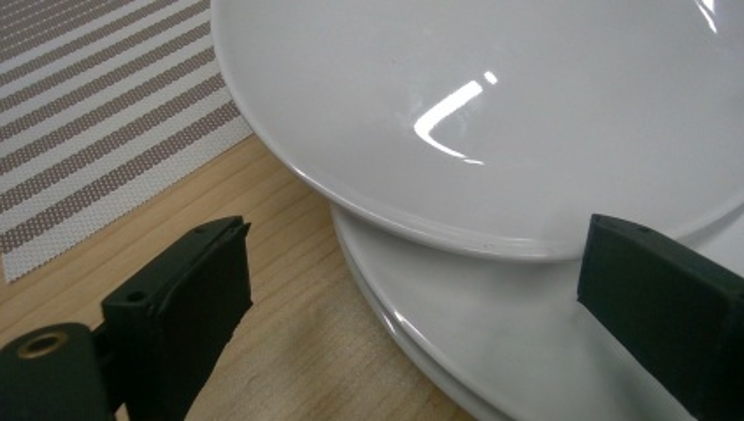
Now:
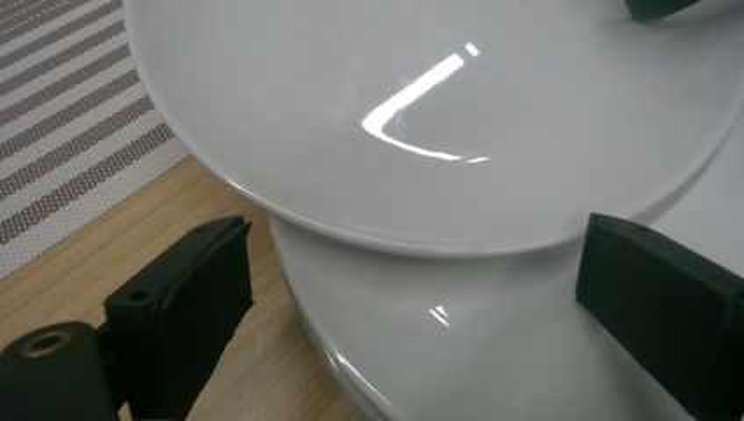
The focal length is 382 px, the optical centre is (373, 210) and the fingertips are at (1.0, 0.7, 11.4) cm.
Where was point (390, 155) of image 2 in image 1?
[431, 155]
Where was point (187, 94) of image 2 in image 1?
[262, 76]
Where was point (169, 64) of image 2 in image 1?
[246, 47]
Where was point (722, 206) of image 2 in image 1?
out of view
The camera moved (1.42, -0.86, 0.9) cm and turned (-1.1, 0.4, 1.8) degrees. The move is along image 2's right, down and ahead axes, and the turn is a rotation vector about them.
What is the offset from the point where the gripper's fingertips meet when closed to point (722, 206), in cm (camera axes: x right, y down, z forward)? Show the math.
In image 1: out of view, so can't triangulate
Estimated depth ≈ 11.2 cm
Right of the camera = (x - centre x) * depth / focal length = (722 - 373) * 11.2 / 382 = 10.2 cm
Down from the camera = (y - centre y) * depth / focal length = (206 - 210) * 11.2 / 382 = -0.1 cm
Offset = (right, down, depth) - fingertips = (10.2, -0.1, 11.2) - (1.0, 0.7, 11.4) = (9.2, -0.8, -0.2) cm
Between the fingers? no
